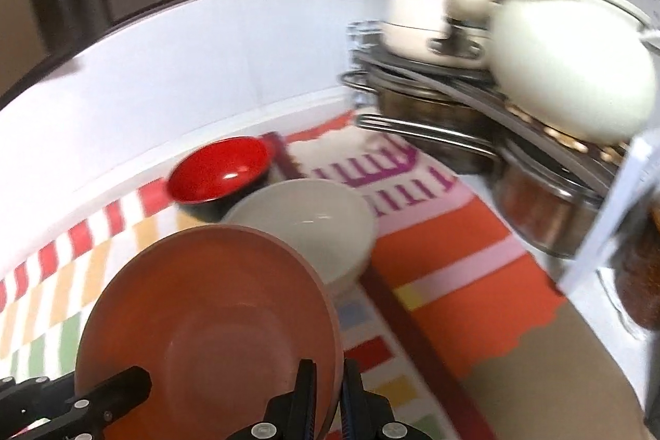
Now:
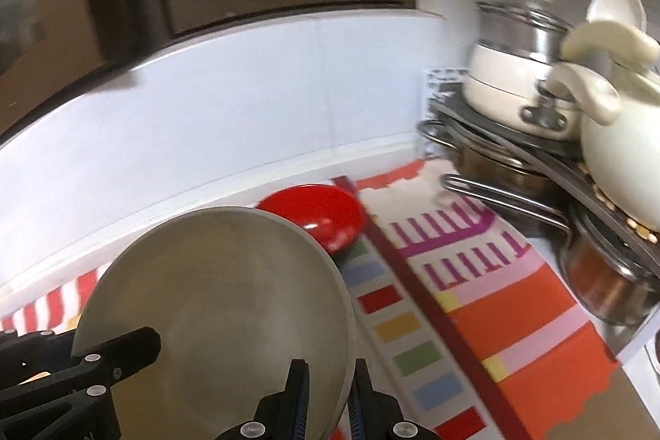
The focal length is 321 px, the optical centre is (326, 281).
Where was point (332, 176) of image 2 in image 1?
[262, 132]
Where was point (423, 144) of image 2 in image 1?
[352, 95]
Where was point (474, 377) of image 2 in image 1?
[383, 306]
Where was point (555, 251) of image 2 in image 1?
[489, 186]
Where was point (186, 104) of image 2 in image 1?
[122, 81]
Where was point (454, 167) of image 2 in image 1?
[377, 110]
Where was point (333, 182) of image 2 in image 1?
[261, 138]
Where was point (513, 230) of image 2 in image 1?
[440, 166]
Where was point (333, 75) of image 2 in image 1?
[254, 39]
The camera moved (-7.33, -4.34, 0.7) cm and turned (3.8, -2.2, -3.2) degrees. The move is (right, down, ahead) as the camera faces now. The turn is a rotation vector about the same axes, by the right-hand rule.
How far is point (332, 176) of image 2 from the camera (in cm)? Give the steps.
In image 1: (262, 132)
Lens distortion: too large to triangulate
Estimated depth ≈ 43.1 cm
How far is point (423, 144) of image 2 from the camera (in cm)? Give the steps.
In image 1: (352, 95)
Lens distortion: too large to triangulate
Estimated depth ≈ 43.2 cm
